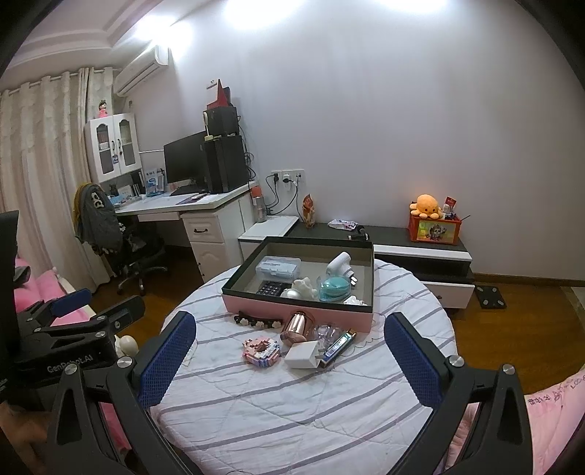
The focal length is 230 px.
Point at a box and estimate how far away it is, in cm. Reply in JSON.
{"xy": [315, 253], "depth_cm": 58.2}
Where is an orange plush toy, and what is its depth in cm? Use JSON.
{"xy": [425, 206], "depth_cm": 112.9}
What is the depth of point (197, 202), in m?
1.289
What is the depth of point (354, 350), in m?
0.326
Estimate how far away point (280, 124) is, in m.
1.395
